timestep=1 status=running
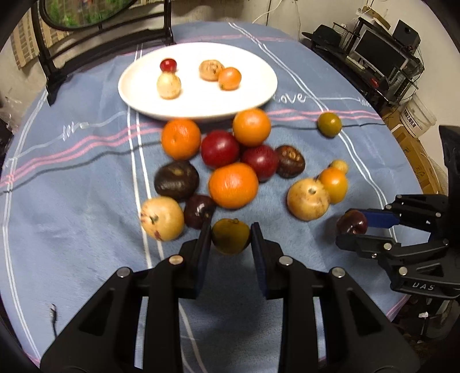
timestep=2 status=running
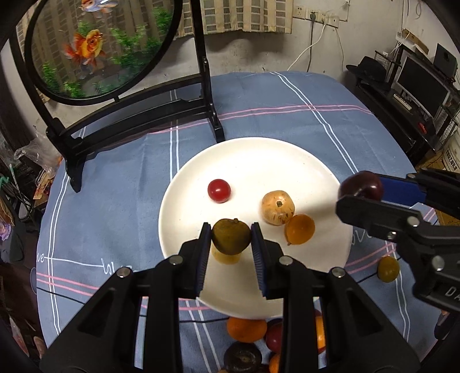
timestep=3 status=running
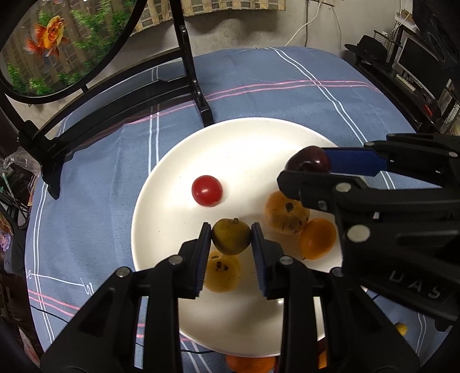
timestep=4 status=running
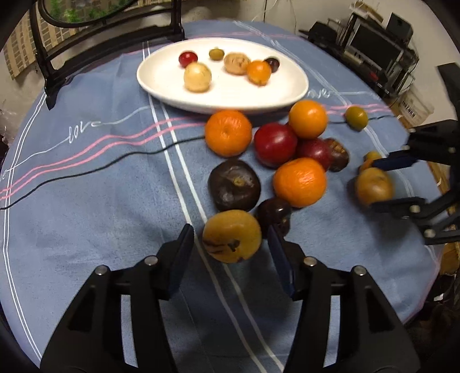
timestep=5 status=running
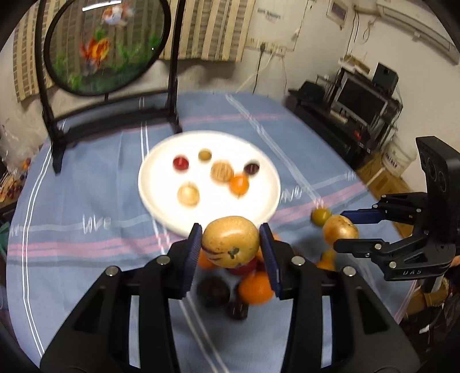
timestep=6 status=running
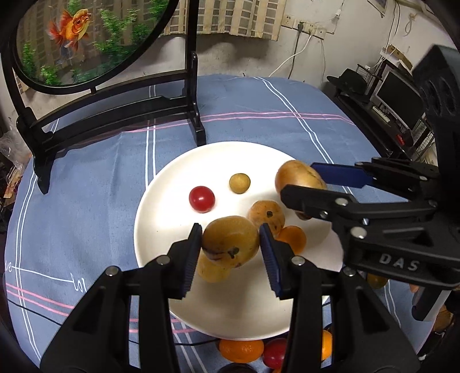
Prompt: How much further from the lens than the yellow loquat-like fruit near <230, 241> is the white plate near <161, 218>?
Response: 8.7cm.

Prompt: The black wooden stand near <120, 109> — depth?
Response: 25.2cm.

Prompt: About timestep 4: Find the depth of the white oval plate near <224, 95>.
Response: 21.2cm.

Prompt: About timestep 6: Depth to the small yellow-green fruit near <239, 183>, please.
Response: 22.8cm.

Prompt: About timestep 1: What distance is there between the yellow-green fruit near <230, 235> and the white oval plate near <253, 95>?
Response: 22.0cm.

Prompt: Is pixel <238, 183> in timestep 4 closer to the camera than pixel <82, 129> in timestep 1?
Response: Yes.

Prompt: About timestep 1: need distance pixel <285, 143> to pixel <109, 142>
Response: 23.2cm.

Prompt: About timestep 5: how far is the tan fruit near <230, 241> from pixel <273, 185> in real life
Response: 23.8cm.

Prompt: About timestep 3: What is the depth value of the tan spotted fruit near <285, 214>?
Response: 14.9cm.

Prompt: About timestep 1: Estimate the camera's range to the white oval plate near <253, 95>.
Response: 24.8cm.

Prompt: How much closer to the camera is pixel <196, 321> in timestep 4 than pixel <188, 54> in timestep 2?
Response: 62.8cm.

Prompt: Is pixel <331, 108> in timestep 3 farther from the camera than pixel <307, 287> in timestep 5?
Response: Yes.

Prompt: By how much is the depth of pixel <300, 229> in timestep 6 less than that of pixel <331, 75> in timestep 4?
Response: 10.7cm.

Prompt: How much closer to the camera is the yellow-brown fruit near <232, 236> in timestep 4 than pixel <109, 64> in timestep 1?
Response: 17.7cm.

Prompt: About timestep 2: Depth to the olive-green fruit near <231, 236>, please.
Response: 11.2cm.

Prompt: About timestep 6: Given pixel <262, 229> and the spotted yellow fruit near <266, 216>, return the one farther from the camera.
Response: The spotted yellow fruit near <266, 216>.

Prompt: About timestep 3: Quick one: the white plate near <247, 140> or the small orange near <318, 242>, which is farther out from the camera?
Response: The white plate.

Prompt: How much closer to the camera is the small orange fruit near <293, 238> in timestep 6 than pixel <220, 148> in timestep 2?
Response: 9.1cm.

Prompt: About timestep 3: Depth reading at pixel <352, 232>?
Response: 4.1cm.

